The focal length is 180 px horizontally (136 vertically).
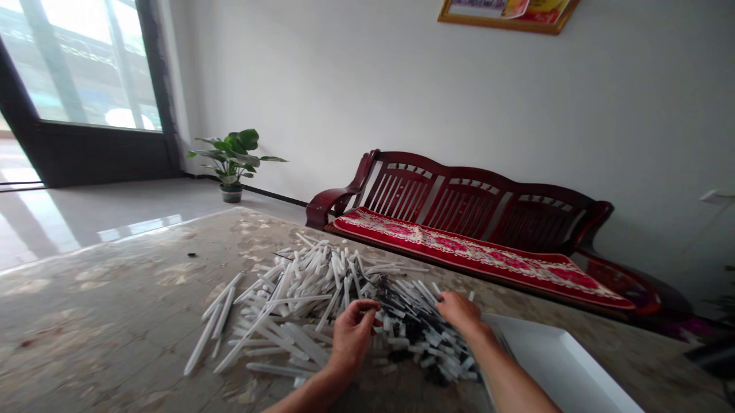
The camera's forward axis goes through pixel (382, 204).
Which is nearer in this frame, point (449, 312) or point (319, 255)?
point (449, 312)

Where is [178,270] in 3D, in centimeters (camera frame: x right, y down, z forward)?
(-47.2, 20.4, 41.9)

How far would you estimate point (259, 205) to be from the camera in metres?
1.74

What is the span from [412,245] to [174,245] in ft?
2.88

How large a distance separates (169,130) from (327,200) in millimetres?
2088

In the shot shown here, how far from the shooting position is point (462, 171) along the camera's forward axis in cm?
134.8

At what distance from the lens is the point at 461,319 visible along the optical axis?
34.7 cm

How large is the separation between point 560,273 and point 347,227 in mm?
1370

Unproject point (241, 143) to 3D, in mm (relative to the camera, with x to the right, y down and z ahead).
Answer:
(-1148, -663, 1479)

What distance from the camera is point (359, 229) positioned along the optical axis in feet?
3.27

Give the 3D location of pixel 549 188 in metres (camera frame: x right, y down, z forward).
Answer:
(1.203, -0.147, 1.293)

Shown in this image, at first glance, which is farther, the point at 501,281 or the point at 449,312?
the point at 501,281

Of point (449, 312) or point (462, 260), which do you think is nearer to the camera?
point (449, 312)

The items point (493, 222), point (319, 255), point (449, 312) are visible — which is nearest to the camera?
point (449, 312)

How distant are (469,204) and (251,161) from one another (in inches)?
64.78

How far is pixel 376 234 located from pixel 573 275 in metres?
1.28

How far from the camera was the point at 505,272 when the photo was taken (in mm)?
938

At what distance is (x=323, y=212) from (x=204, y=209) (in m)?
1.58

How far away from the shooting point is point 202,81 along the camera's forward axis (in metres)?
1.56

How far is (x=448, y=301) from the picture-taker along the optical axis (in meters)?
0.41

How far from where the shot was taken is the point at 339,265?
1.581 feet

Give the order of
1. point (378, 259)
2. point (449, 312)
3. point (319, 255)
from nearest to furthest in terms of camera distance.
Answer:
1. point (449, 312)
2. point (319, 255)
3. point (378, 259)

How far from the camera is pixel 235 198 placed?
1677mm
